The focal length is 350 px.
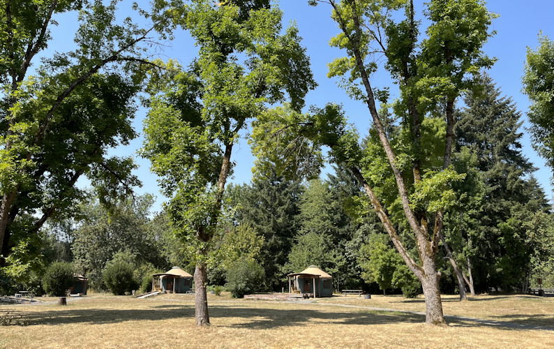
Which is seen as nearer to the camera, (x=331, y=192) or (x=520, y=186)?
(x=520, y=186)

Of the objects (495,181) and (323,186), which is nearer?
(495,181)

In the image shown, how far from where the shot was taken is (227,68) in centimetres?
1287

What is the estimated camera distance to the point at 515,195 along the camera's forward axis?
3772 centimetres

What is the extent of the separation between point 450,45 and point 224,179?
10053mm

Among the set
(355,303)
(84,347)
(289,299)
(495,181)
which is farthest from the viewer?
(495,181)

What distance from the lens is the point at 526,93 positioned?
1377 centimetres

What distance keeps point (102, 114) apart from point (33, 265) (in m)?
6.66

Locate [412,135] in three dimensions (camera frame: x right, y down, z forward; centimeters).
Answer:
(567, -165, 1452)

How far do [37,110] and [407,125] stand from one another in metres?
14.9

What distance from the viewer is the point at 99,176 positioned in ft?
53.7

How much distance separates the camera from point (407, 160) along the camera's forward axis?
13.3 metres

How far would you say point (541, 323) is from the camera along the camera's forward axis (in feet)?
43.3

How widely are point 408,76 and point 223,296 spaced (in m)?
29.1

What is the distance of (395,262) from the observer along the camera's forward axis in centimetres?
2781

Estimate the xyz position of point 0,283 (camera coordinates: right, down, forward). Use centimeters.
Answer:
(-2043, 801, 2567)

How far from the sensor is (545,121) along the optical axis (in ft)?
44.8

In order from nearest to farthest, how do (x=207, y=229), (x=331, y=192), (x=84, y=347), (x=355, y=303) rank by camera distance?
(x=84, y=347)
(x=207, y=229)
(x=355, y=303)
(x=331, y=192)

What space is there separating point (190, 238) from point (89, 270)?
5189 cm

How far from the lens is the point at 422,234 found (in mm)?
12938

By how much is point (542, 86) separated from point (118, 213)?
1958cm

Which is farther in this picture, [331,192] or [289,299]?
[331,192]

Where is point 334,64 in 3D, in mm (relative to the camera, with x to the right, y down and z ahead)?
(2631, -5023, 15891)
